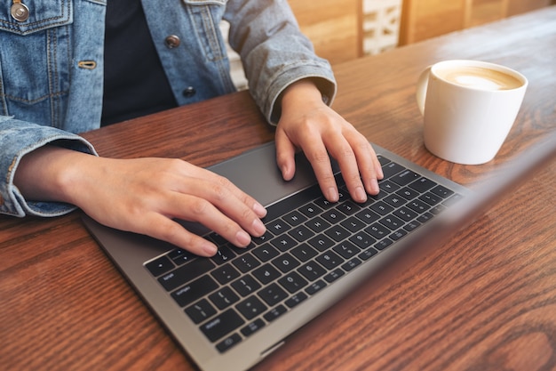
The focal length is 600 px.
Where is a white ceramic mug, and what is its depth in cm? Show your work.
Location: (468, 108)
Edges: (430, 150), (506, 68)
Apparent span = √((506 - 430)² + (150 - 68)²) = 112 px
Real span ≈ 11.4 cm
Distance from the camera = focal length · real span / apparent span = 600 · 11.4 / 112 = 61.1 cm
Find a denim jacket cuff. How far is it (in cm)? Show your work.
Location: (295, 76)
Edges: (266, 102), (331, 72)
Apparent span = √((331 - 266)² + (102 - 72)²) = 72 px
Real span ≈ 8.7 cm
Distance from the camera = focal length · real span / apparent span = 600 · 8.7 / 72 = 72.5 cm
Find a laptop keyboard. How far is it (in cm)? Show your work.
Location: (294, 254)
Edges: (179, 305), (440, 185)
Apparent span = √((440 - 179)² + (305 - 185)²) = 287 px
Real span ≈ 23.1 cm
Distance from the camera = focal length · real span / apparent span = 600 · 23.1 / 287 = 48.3 cm
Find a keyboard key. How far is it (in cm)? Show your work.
Location: (186, 273)
Edges: (161, 284), (211, 262)
Apparent span = √((211 - 161)² + (284 - 262)²) = 55 px
Real span ≈ 4.3 cm
Distance from the camera = focal length · real span / apparent span = 600 · 4.3 / 55 = 46.9 cm
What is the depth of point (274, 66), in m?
0.751
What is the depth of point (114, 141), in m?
0.687
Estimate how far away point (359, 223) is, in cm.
52.3
